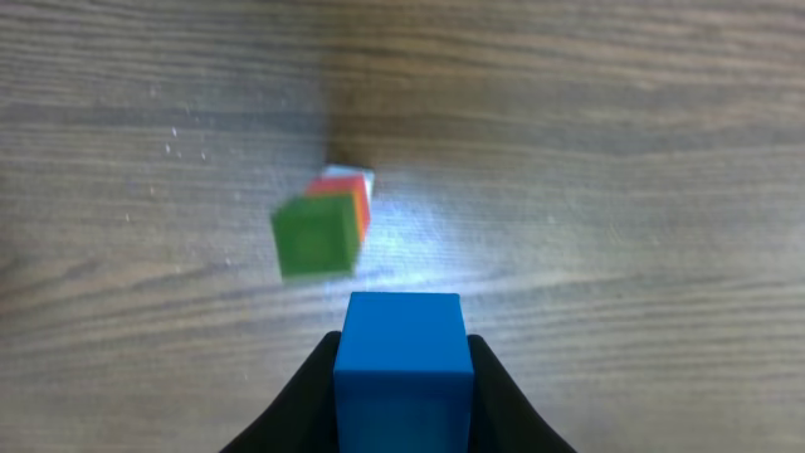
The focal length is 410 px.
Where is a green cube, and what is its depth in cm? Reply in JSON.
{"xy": [315, 224], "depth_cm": 14.1}
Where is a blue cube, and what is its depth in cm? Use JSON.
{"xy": [404, 375], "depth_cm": 8.1}
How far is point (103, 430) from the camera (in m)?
0.29
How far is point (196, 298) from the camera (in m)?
0.26
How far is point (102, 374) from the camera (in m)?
0.28
